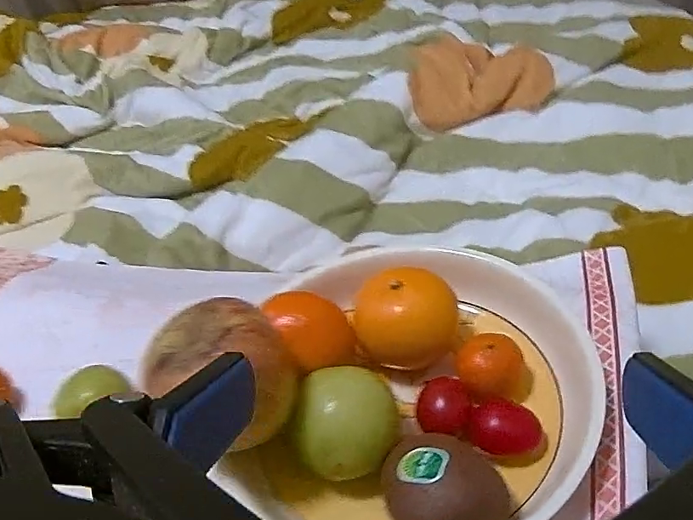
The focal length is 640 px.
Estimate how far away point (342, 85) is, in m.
0.949
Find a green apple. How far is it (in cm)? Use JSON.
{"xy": [347, 422], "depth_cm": 27.4}
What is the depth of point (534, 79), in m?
0.905
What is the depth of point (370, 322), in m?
0.329
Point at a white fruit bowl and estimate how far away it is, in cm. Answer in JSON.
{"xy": [489, 283], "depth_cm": 36.9}
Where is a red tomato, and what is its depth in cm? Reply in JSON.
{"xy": [441, 407], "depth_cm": 29.8}
